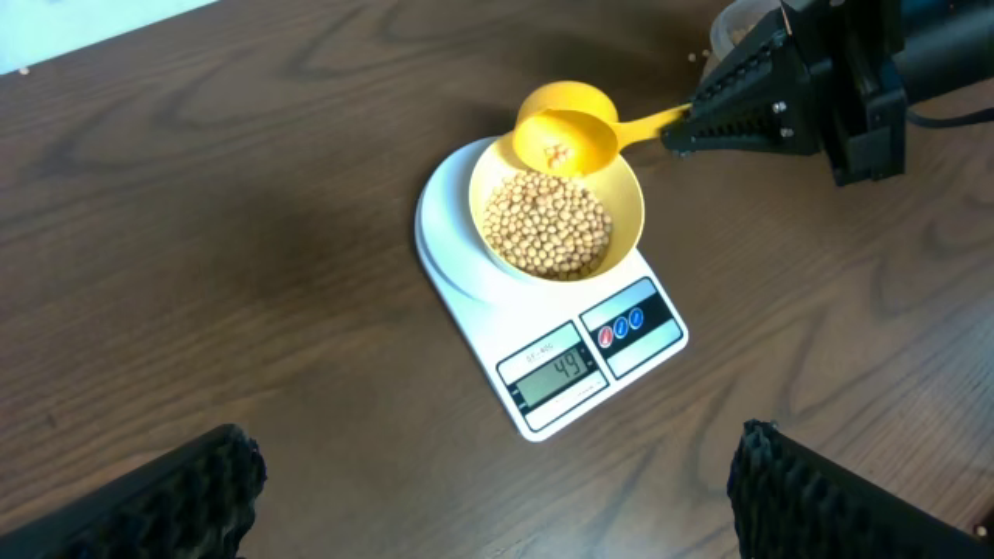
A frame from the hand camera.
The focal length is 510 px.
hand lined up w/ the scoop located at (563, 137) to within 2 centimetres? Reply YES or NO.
NO.
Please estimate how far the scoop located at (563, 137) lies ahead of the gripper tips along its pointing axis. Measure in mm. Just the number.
251
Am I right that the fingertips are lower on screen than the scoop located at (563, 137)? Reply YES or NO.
YES.
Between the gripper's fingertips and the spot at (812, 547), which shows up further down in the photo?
The spot at (812, 547).
